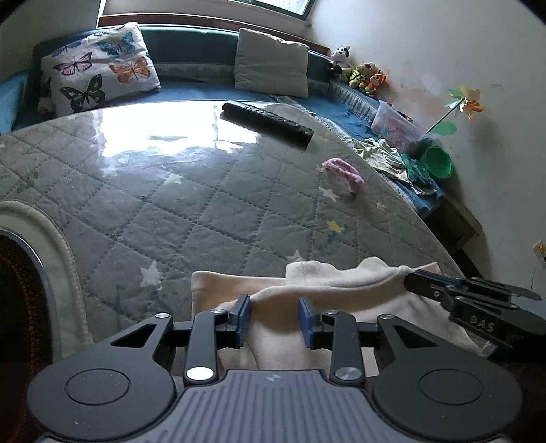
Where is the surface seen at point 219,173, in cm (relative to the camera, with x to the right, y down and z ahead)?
(-6.3, -7.6, 28.0)

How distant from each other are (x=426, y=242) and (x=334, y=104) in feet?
6.121

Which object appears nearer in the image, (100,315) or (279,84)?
(100,315)

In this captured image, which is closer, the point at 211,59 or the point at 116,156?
the point at 116,156

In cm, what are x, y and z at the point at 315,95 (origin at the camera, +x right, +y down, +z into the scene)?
(33.2, -118.4, 182.4)

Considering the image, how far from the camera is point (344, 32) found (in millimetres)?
1731

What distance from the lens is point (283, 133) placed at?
39.6cm

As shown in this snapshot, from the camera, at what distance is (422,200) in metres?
1.180

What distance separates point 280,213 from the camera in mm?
268

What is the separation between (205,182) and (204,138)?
0.324 ft

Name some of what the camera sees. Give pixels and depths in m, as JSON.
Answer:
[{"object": "grey quilted table", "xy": [205, 211], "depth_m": 0.236}, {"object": "cream cloth", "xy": [341, 283], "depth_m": 0.188}]

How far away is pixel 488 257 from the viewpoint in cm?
128.0

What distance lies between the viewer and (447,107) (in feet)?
3.992

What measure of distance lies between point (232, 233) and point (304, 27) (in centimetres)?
294.4

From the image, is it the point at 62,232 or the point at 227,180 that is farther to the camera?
the point at 227,180

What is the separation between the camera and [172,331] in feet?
0.296

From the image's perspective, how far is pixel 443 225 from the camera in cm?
144.3

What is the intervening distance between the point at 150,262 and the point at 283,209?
0.150 m
